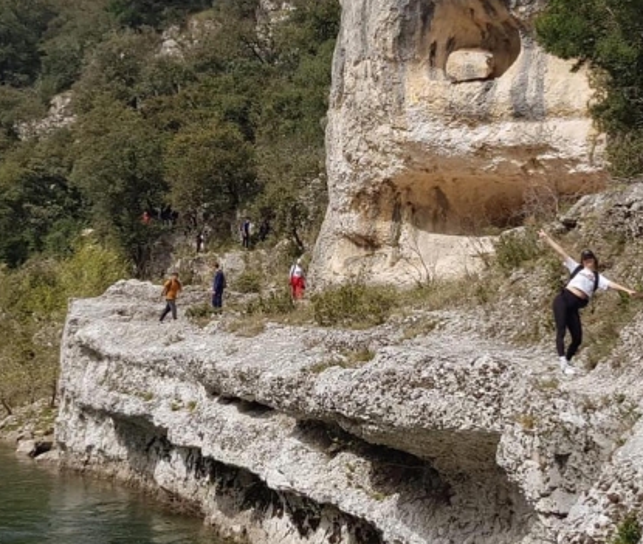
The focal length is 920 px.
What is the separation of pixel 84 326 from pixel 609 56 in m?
15.8

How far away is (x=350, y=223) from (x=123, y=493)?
10.2 metres

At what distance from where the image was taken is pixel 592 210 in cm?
1422

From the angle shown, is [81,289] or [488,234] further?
[81,289]

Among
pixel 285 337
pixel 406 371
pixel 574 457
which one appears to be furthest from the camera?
pixel 285 337

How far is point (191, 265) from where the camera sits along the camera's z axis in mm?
41096

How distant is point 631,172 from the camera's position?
17647 mm

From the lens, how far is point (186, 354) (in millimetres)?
19430

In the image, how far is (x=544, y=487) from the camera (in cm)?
897

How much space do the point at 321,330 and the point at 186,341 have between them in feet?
17.4

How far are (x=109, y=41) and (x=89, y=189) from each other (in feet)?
90.4

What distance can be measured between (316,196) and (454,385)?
1067 inches

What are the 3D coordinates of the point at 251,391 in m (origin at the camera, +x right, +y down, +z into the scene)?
(-1.18, 2.02, 15.61)

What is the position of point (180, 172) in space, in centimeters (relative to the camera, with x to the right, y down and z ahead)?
(-652, -458, 4302)

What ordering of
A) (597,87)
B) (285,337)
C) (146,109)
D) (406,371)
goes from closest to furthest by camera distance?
(406,371)
(285,337)
(597,87)
(146,109)

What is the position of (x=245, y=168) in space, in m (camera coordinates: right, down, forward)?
(-3.55, -4.86, 43.48)

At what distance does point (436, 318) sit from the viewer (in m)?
14.6

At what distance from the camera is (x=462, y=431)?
33.5ft

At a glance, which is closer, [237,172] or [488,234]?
[488,234]

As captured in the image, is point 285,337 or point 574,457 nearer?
point 574,457

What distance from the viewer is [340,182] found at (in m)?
27.6

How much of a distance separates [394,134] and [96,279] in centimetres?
2369

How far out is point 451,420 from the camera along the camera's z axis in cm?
1024
